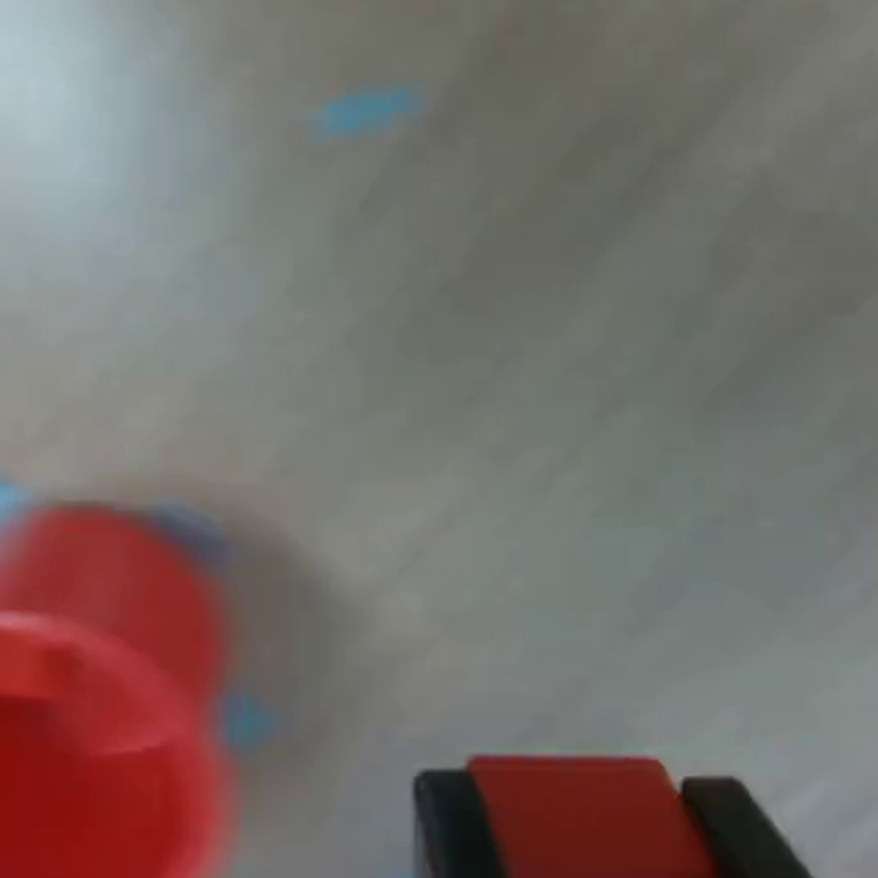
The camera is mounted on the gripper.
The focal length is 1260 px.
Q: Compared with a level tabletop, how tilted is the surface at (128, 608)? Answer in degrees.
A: 81
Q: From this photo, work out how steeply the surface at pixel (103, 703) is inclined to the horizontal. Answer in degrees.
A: 9
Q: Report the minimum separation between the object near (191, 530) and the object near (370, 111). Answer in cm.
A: 10.7
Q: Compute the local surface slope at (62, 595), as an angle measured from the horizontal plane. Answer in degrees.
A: 82
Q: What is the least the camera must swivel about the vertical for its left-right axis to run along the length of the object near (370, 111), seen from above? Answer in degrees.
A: 10
